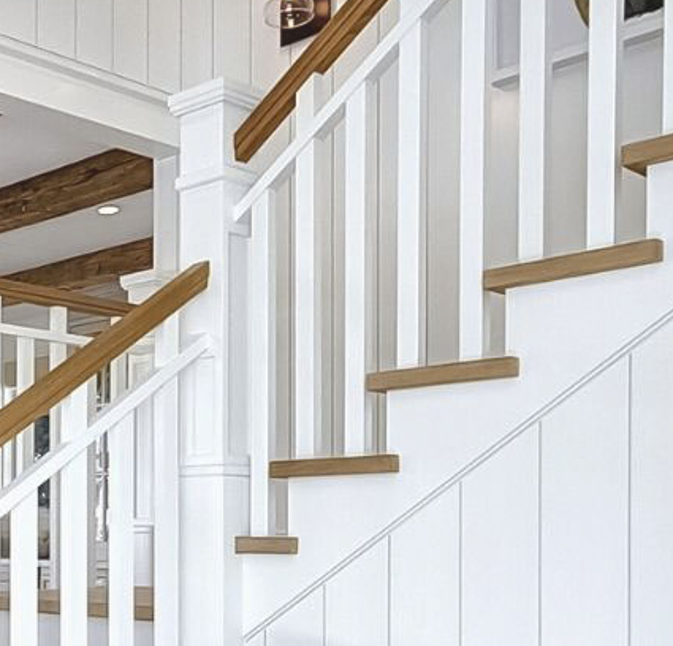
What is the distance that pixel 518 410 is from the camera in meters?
2.37

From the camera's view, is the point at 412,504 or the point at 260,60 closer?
the point at 412,504

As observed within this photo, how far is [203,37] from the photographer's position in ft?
15.5

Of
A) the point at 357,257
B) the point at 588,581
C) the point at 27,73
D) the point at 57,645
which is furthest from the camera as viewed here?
the point at 27,73

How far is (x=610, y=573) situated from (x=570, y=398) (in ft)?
1.05

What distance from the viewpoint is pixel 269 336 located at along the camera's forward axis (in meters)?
2.82

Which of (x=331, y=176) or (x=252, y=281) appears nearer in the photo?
(x=252, y=281)

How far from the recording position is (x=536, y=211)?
8.00 ft

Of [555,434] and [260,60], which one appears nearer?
[555,434]

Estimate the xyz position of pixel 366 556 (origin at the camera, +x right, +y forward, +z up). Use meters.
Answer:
(0.06, 2.55, -0.47)

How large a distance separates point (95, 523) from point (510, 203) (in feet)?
8.77

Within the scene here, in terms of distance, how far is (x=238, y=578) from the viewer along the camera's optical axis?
9.01 feet

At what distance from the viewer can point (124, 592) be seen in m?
2.58

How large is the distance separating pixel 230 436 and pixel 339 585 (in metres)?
0.43

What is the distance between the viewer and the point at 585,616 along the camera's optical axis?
2.22 m

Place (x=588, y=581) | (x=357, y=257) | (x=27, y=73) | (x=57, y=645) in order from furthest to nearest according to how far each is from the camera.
(x=27, y=73) > (x=57, y=645) > (x=357, y=257) > (x=588, y=581)

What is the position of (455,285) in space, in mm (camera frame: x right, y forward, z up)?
(349, 3879, 104)

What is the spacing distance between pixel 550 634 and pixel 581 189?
1.67m

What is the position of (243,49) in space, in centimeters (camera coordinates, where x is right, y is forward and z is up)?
(-34, 465, 95)

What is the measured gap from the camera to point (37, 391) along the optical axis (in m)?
2.47

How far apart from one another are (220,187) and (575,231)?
118 centimetres

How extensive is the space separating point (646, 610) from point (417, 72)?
114 cm

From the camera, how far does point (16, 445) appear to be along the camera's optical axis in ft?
14.7
